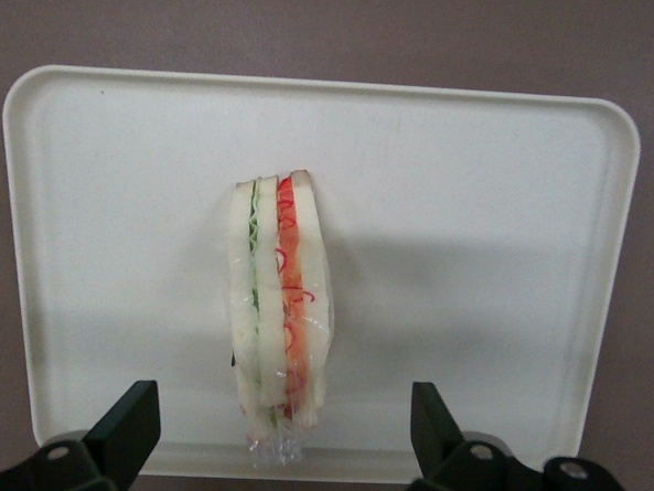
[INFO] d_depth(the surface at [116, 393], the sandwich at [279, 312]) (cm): 7
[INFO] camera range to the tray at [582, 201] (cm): 27
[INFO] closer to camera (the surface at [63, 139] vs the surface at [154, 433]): surface at [154, 433]
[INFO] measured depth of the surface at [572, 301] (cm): 29
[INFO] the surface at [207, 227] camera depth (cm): 27
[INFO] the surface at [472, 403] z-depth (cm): 30
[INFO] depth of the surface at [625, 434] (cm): 31
